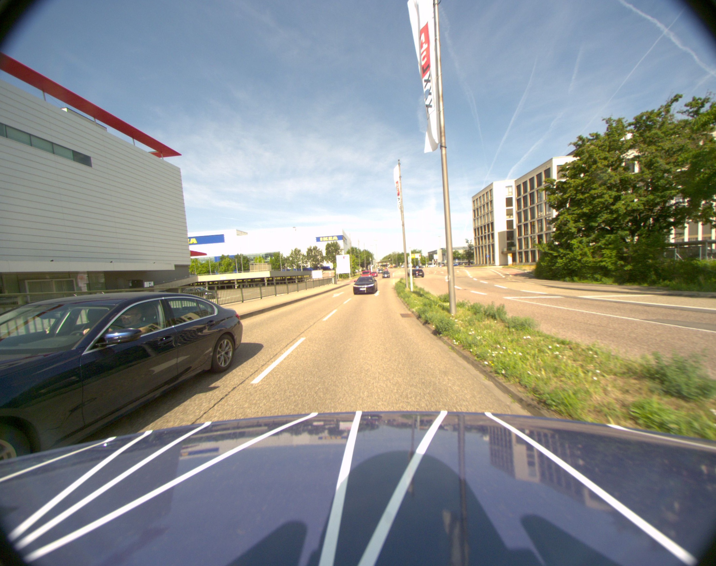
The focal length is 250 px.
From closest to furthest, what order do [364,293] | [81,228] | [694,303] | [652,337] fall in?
[652,337], [694,303], [364,293], [81,228]

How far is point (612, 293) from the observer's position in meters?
15.3

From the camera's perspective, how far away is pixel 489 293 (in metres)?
17.5

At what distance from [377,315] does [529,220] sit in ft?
227

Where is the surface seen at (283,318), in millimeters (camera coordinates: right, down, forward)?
(-3477, 1468, 11423)

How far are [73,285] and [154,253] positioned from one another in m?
14.3

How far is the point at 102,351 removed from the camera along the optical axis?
2537mm

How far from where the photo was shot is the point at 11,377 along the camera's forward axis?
2.12 meters

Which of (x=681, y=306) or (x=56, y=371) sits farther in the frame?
(x=681, y=306)

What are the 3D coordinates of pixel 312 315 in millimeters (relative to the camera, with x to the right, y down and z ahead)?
(-2242, 1403, 12054)

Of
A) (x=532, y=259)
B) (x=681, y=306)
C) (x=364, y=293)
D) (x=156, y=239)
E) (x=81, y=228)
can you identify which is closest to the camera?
(x=681, y=306)

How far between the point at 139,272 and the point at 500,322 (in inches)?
2285

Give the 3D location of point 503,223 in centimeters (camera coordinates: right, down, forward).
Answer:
(4590, -1984, 7994)

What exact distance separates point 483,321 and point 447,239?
2660 mm

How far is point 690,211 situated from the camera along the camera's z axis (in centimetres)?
2199

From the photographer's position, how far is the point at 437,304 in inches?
445

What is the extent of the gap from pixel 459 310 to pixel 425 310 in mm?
1248

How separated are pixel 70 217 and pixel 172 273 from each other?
18743 mm

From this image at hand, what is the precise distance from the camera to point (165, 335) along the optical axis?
130 inches

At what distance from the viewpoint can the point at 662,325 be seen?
6.51m

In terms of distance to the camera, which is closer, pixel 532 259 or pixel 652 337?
pixel 652 337

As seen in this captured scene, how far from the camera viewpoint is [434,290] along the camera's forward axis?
68.8ft

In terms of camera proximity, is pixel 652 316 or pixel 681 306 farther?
pixel 681 306
